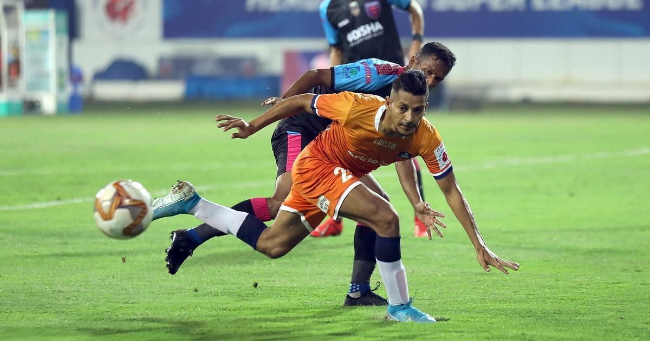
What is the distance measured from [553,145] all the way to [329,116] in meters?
24.7

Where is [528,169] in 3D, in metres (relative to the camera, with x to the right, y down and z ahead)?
(2.87, -0.01, 27.94)

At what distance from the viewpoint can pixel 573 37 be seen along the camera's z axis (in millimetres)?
76125

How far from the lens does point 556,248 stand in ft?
52.5

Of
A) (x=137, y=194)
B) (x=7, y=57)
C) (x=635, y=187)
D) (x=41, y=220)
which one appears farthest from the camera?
(x=7, y=57)

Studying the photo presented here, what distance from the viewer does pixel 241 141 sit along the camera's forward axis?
38062 mm

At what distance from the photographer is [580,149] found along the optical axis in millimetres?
33906

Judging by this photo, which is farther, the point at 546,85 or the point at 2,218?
the point at 546,85

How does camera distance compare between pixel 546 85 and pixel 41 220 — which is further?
pixel 546 85

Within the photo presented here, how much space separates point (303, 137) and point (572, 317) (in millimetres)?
3557

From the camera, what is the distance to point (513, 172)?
2719 cm

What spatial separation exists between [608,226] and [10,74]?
4217 centimetres

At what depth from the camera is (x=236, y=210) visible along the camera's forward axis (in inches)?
495

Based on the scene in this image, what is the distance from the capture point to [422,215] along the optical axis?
1096 cm

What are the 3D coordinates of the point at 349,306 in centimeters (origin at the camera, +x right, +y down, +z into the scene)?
(15, 80, 1168)

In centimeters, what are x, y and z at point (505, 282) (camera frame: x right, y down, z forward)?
(120, 74, 1320)

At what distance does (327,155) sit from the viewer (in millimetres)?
11469

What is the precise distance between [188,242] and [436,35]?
66.0 metres

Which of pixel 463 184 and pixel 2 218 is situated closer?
pixel 2 218

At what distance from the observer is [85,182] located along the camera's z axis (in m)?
24.5

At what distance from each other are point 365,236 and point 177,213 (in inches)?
48.2

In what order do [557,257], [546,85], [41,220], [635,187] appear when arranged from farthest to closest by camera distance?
1. [546,85]
2. [635,187]
3. [41,220]
4. [557,257]

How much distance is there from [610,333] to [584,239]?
676 centimetres
